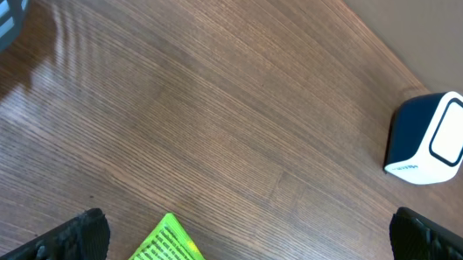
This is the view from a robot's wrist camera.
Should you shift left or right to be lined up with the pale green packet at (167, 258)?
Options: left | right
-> left
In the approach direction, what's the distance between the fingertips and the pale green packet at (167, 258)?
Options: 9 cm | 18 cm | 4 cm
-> 9 cm
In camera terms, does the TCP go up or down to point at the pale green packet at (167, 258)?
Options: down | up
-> down
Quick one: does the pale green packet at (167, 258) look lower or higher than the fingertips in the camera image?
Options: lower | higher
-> lower
